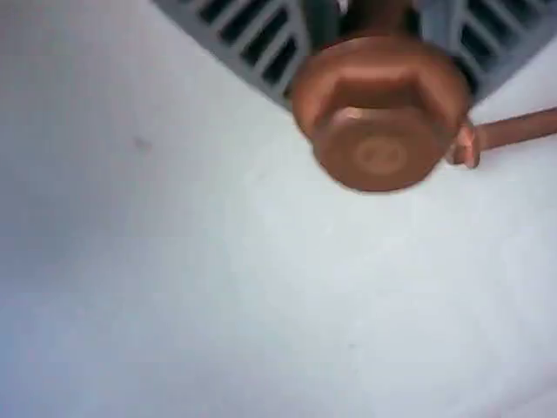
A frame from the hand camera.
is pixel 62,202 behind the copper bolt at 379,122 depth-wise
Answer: yep
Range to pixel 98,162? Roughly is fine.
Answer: 0.31 m
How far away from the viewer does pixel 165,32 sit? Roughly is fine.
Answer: 0.31 m
